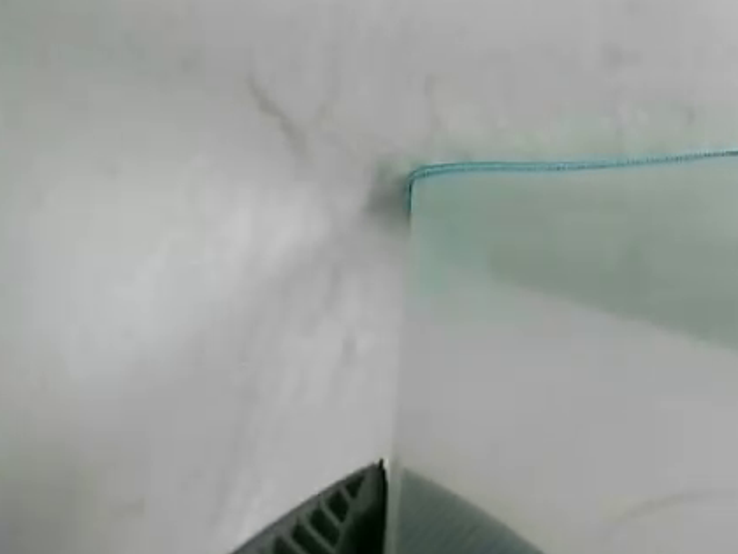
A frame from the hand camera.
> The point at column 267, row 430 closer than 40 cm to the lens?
Yes
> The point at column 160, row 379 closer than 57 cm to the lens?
Yes
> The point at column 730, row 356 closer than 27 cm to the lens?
Yes
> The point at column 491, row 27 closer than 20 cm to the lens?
No
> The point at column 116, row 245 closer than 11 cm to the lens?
No
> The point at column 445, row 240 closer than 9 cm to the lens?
No
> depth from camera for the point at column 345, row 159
26.2 cm
